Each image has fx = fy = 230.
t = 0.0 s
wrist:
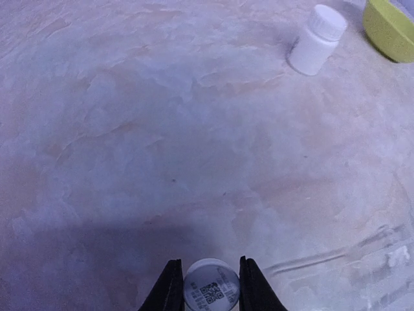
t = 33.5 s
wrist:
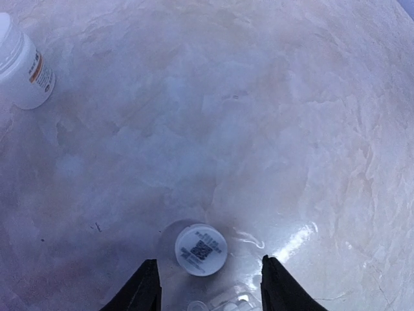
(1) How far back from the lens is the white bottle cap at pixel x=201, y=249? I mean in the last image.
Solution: 104 mm.
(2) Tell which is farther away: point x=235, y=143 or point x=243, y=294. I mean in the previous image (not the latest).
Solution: Point x=235, y=143.
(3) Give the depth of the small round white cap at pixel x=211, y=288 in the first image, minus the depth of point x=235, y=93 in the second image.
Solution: -55 mm.
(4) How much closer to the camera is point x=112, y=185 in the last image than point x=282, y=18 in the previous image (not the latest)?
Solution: 99 mm.
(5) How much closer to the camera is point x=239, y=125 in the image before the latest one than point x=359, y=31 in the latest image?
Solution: 30 mm.
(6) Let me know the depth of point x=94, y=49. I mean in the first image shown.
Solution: 170 mm.
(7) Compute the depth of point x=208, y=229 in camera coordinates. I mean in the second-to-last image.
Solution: 126 mm.
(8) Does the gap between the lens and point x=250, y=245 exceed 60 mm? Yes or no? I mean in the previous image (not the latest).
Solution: Yes.
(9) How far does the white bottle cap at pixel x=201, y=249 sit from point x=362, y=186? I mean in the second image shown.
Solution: 125 mm.
